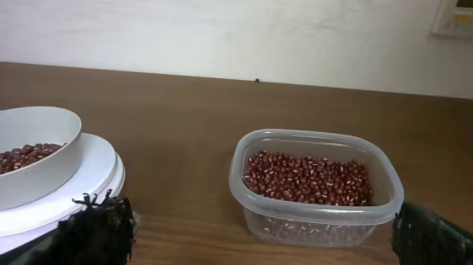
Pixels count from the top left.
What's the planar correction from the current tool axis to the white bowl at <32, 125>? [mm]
Move 262 mm to the left and 67 mm down.
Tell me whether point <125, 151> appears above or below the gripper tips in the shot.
In the shot, point <125, 151> is above the gripper tips.
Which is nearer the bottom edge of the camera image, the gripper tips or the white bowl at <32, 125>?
The gripper tips are closer to the bottom edge than the white bowl at <32, 125>.
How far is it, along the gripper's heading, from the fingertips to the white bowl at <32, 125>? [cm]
The white bowl at <32, 125>: 19.4 cm.
